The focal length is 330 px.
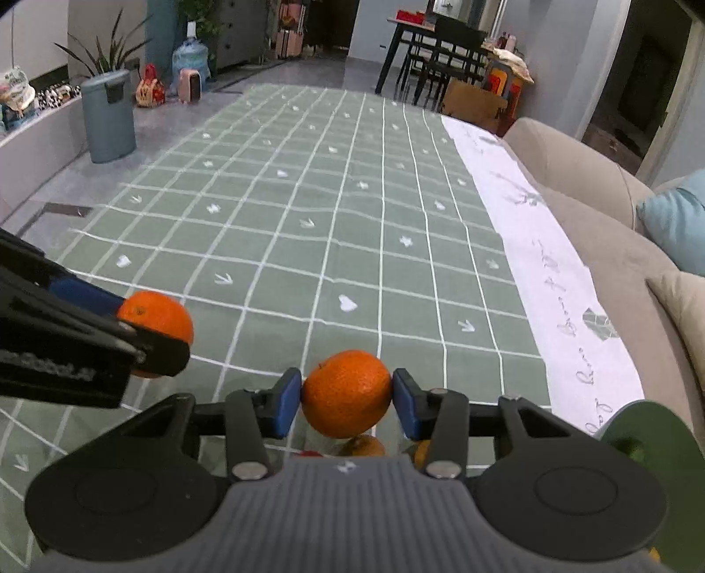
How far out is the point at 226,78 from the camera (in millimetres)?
2301

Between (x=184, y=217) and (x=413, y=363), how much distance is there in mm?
249

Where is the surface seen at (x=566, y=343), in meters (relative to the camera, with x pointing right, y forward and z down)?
(0.214, 0.270, 0.045)

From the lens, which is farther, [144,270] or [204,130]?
[204,130]

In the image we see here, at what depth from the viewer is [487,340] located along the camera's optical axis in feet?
0.831

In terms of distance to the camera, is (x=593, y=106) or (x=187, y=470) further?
(x=593, y=106)

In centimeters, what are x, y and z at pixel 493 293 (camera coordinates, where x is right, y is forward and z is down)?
(13.9, 29.6, -0.4)

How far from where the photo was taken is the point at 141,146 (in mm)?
1241

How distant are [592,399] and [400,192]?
315 mm

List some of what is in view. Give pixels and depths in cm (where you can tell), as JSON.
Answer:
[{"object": "bin", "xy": [108, 115], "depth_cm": 96.3}, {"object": "red fruit", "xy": [309, 453]}, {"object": "green bowl", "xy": [652, 437]}]

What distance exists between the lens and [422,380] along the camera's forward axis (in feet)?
0.714

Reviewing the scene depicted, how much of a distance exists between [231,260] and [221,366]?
100 mm

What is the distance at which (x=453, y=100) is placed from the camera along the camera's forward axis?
6.493ft

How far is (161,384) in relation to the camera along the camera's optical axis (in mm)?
180

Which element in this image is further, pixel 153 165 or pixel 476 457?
pixel 153 165

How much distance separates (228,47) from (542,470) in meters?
3.256

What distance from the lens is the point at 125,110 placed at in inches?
40.52

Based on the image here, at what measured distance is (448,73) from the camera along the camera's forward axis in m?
2.263
